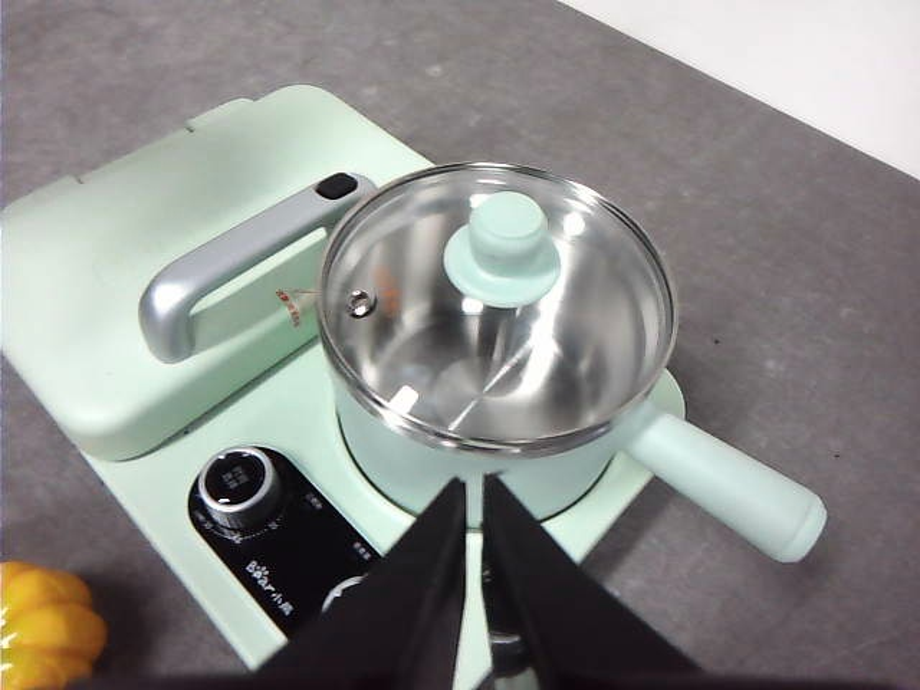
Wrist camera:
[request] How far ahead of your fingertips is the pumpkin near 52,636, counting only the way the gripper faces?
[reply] Roughly 11.2 centimeters
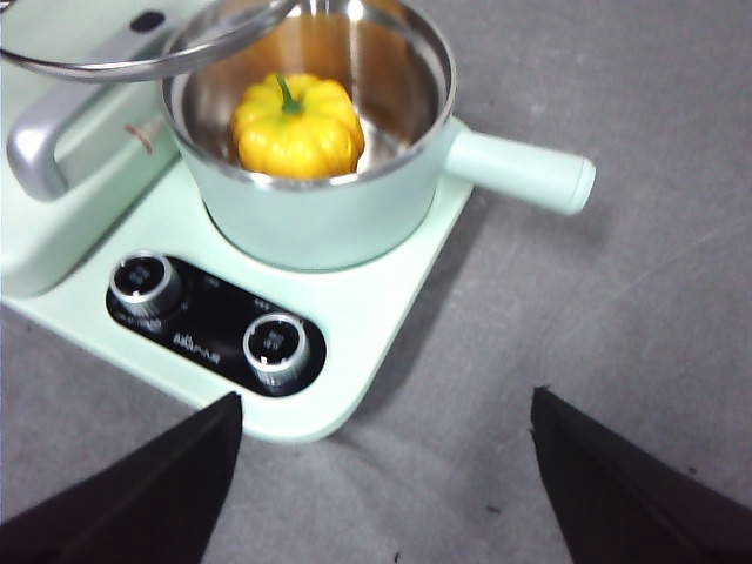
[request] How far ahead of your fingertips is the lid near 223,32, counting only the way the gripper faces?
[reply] Roughly 23.5 centimeters
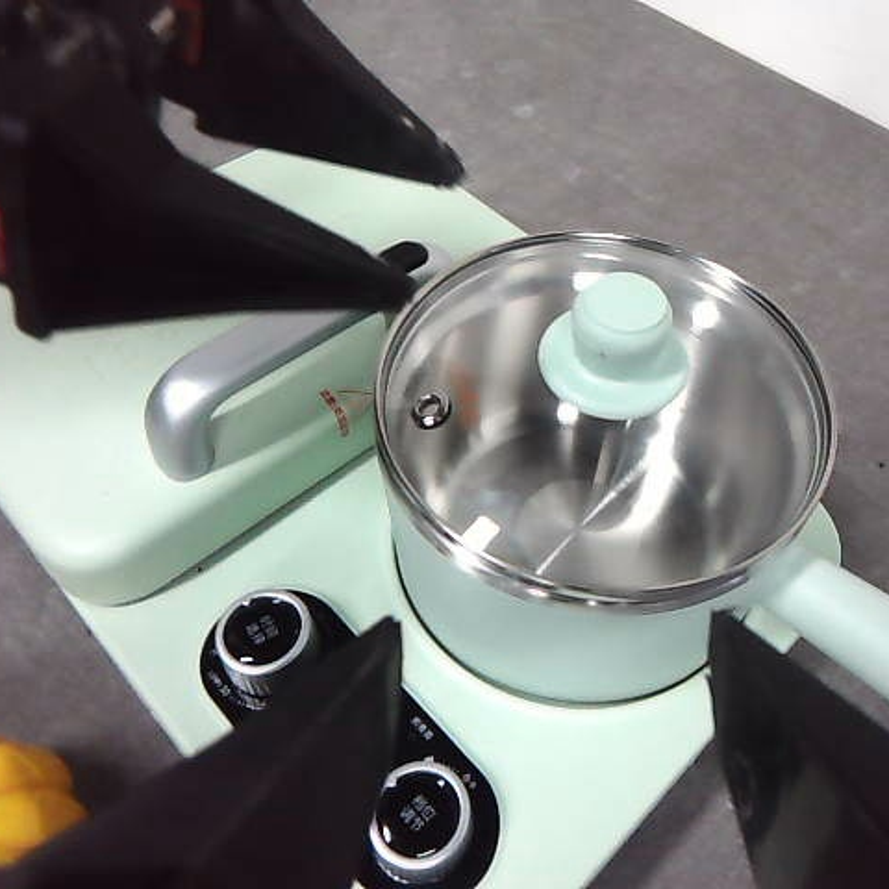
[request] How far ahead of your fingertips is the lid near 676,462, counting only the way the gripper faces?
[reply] Roughly 21.1 centimeters
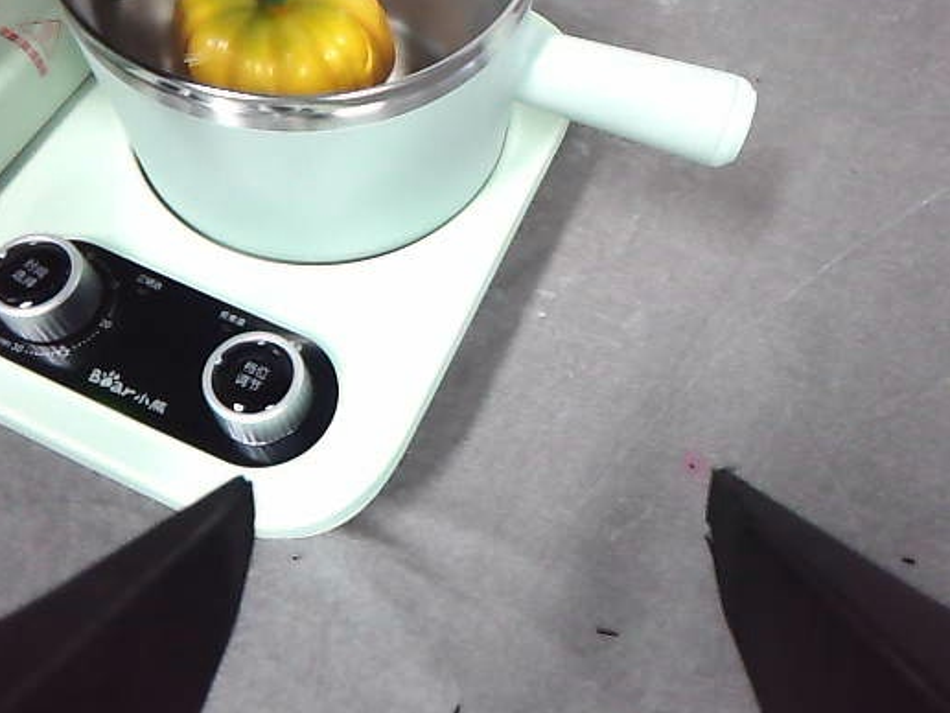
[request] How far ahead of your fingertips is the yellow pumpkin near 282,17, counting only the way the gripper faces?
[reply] Roughly 21.7 centimeters
